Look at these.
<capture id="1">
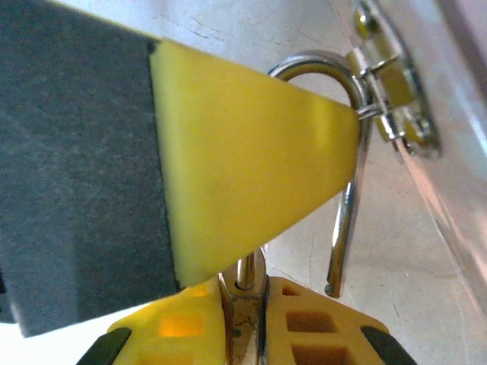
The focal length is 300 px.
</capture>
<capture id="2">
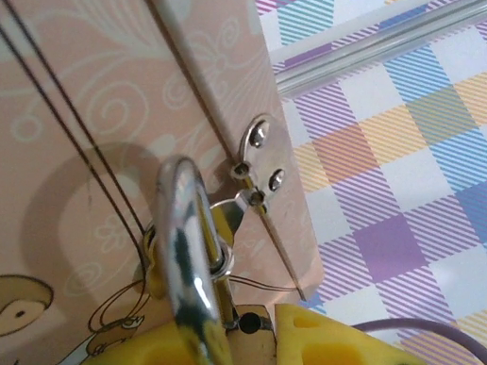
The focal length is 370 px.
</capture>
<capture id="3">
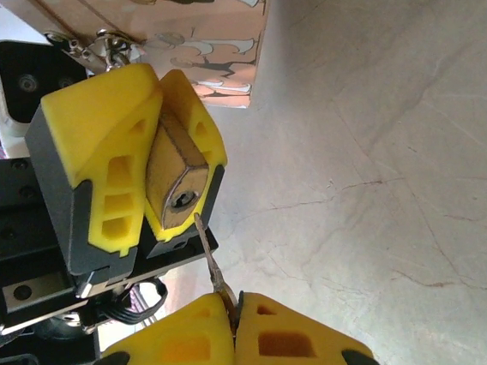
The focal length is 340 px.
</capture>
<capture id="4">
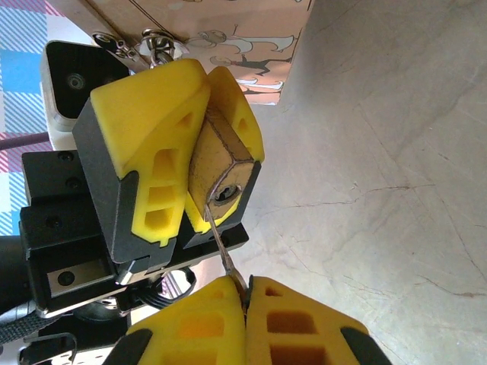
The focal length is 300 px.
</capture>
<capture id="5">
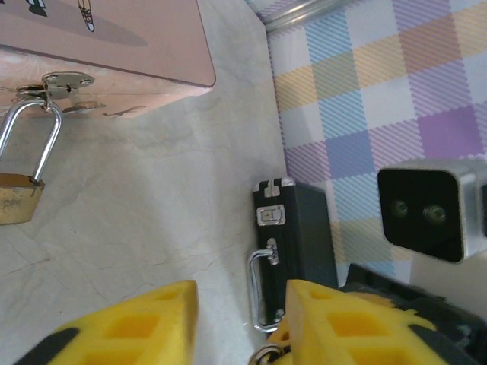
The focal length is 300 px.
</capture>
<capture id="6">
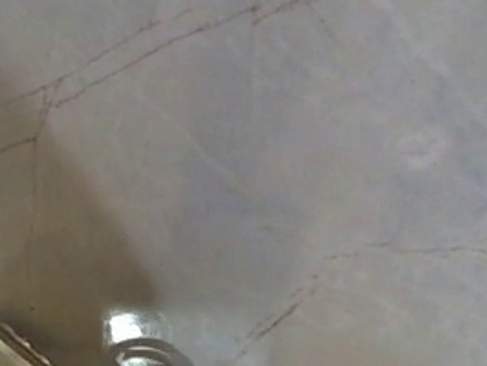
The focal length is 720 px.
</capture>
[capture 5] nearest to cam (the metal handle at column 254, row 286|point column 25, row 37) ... Point column 25, row 37.
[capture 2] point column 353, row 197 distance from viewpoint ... 24.7 inches.
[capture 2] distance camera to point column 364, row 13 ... 24.0 inches.
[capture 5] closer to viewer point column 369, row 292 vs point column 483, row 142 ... Point column 369, row 292.
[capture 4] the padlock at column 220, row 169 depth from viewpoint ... 3.5 inches.
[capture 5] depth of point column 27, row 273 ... 6.7 inches.
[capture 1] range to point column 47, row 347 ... 7.6 inches.
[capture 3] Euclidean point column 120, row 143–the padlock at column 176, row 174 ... 0.7 inches.
